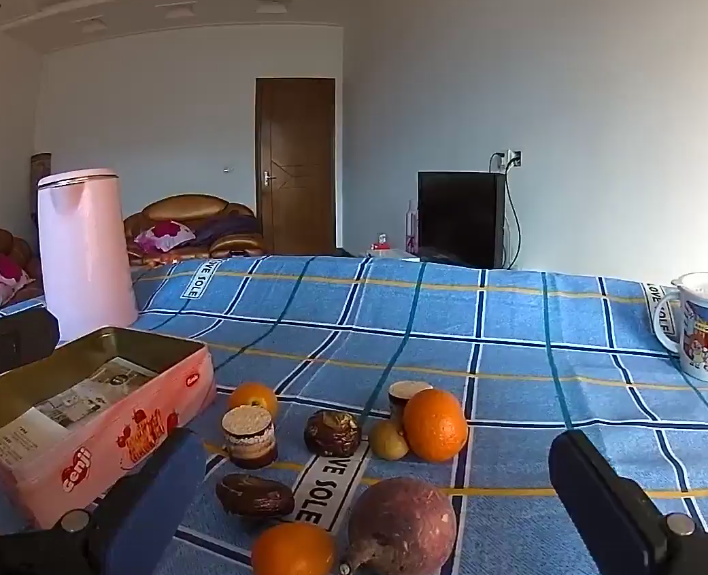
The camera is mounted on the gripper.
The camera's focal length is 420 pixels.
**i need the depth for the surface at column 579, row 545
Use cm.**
The camera is 16.0 cm from the surface at column 579, row 545.

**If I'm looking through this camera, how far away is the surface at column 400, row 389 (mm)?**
293 mm, roughly.

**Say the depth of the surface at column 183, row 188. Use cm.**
Somewhere near 405.3 cm.

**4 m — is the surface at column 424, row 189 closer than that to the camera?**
yes

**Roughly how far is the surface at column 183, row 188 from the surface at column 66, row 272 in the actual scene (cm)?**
The distance is about 401.2 cm.

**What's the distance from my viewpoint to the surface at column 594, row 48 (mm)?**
Around 1148 mm.

